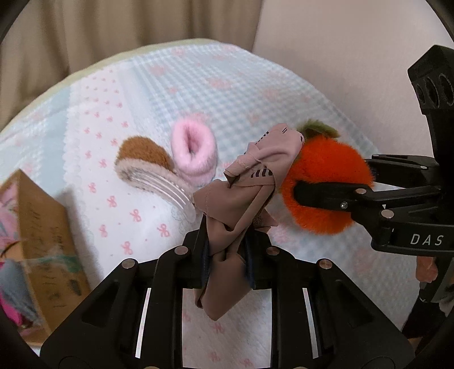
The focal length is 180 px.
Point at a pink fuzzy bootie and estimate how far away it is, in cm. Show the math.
Pixel: (196, 153)
Edges: (173, 154), (216, 148)
Span in pixels = √((216 - 173)² + (154 - 148)²) = 43 px
Actual span ≈ 5.0 cm
Distance from the camera = focal length · actual span / span in pixels = 180 · 5.0 / 43 = 20.9 cm
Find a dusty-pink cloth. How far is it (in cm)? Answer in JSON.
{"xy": [244, 193], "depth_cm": 9.9}
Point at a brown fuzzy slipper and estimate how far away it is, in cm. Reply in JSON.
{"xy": [145, 165], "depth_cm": 17.6}
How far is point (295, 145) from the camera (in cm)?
9.1
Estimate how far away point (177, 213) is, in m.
0.197
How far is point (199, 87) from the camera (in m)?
0.321
